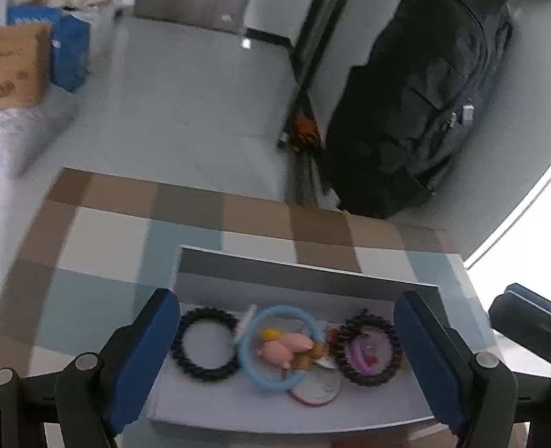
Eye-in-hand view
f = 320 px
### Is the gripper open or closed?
The gripper is open, with its fingers spread wide apart.

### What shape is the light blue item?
A round ring.

### Need the closer of the grey box near (x=286, y=275) and the black backpack near (x=422, y=102) to the camera.
The grey box, by the look of it.

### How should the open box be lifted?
Keep it level so the small items inside don't spill out.

